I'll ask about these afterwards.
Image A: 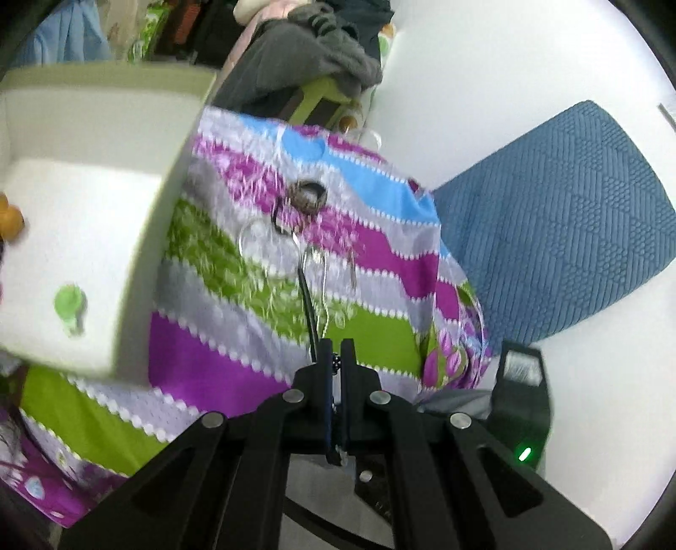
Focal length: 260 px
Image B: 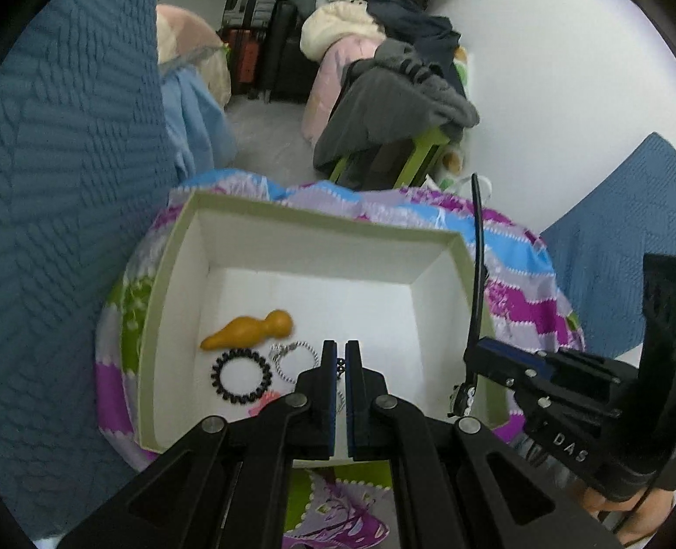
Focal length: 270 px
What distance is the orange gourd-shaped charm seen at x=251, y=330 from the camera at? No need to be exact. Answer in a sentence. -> The camera is separated from the orange gourd-shaped charm seen at x=251, y=330 by 22 centimetres.
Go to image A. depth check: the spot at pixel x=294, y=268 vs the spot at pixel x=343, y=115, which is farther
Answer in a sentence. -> Between the spot at pixel x=294, y=268 and the spot at pixel x=343, y=115, the one lying at greater depth is the spot at pixel x=343, y=115.
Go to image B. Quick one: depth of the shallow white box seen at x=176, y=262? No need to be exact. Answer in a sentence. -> Along the camera's viewing axis, the shallow white box seen at x=176, y=262 is 16 centimetres out.
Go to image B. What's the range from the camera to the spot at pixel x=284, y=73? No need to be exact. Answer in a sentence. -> The camera sees the spot at pixel x=284, y=73 at a depth of 109 centimetres.
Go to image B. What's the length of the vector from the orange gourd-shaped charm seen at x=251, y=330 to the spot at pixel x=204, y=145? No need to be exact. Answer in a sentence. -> The distance separating the orange gourd-shaped charm seen at x=251, y=330 and the spot at pixel x=204, y=145 is roughly 34 centimetres.
